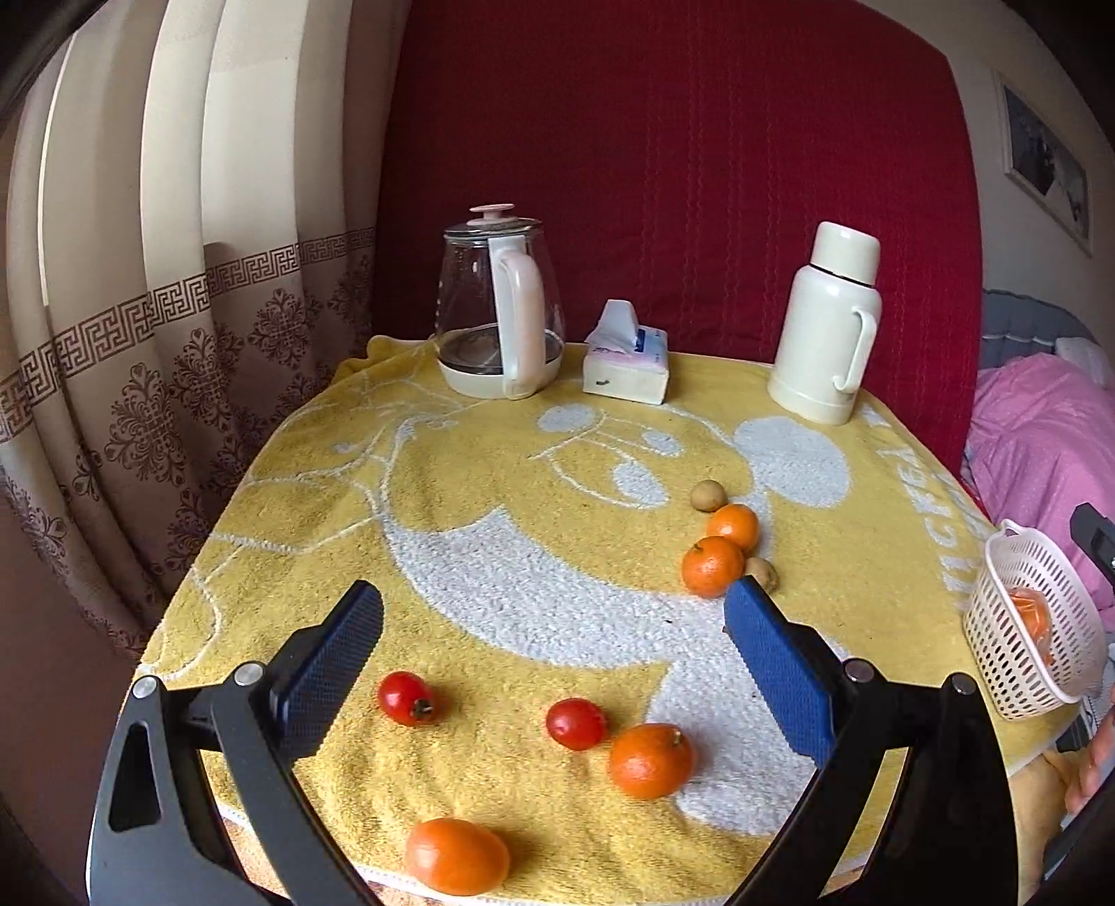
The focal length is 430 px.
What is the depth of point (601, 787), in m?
0.157
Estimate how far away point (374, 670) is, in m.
0.204
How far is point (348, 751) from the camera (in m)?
0.158
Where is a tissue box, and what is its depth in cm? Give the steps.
Location: (626, 359)
Endpoints: (585, 342), (667, 358)
Apparent size = √((667 − 585)² + (358 − 342)²) = 84 px
Physical size ≈ 9.4 cm
Distance from the camera = focal length × physical size / apparent size = 430 × 9.4 / 84 = 48.1 cm
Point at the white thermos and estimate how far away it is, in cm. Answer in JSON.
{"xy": [830, 328], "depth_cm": 40.2}
